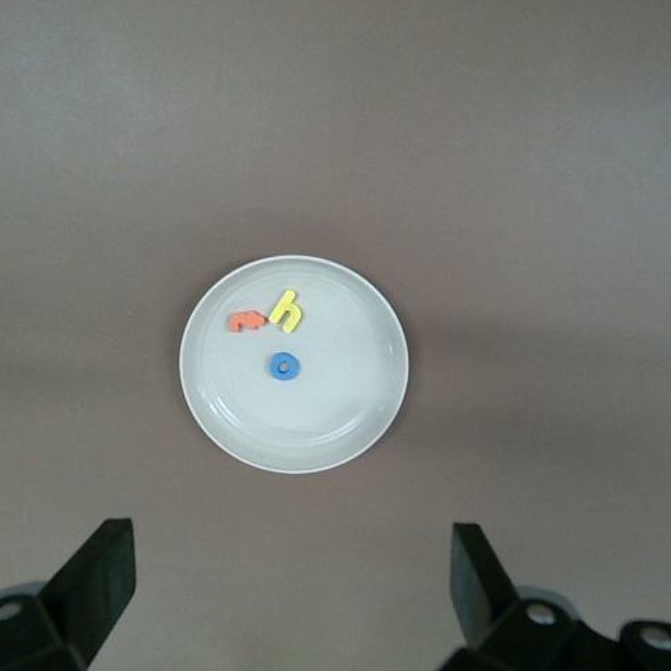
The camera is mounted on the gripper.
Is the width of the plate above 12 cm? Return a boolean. true
